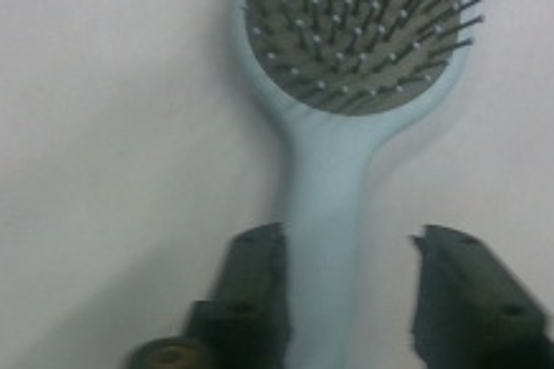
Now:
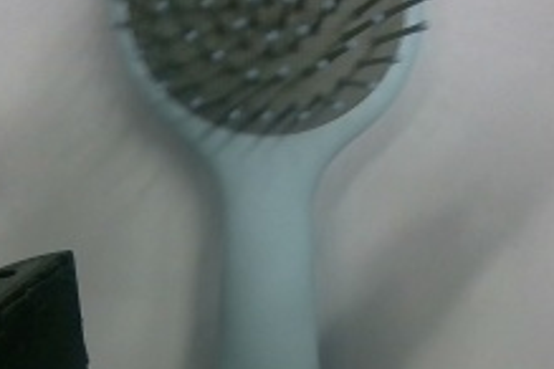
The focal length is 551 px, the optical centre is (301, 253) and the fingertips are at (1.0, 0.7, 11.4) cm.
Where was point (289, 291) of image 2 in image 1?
[339, 229]
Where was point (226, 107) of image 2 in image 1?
[310, 87]
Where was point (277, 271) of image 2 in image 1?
[329, 218]
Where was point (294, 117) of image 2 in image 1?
[362, 101]
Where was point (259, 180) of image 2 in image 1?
[326, 148]
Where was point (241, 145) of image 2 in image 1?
[316, 118]
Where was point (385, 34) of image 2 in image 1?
[439, 48]
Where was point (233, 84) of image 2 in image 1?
[319, 70]
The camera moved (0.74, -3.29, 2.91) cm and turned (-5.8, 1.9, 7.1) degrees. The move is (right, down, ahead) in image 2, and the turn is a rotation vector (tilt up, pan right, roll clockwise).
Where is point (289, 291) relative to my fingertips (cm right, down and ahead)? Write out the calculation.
Match in image 1: (339, 229)
Lens distortion: small
With the camera's turn undone = (339, 229) rotated by (5.8, -1.9, -7.1) degrees = (314, 169)
Shift in y = 169 - 291 = -122 px
Pixels from centre = 169 - 253 = -84 px
Depth = (focal length × move down - pixels from centre × move ahead) / shift = (551 × (-3.29) - (-84) × 2.91) / (-122) = (-1812.79 - (-244.44)) / (-122) = -1568.35 / (-122) = 12.9 cm
Right of the camera = (x - centre x) × depth / focal length = (289 - 301) × 12.9 / 551 = -0.3 cm
Down from the camera = (y - centre y) × depth / focal length = (291 - 253) × 12.9 / 551 = 0.9 cm
From the fingertips = (right, down, depth) - fingertips = (-0.3, 0.9, 12.9) - (1.0, 0.7, 11.4) = (-1.3, 0.2, 1.5) cm
Is that point where the fingertips would close? maybe
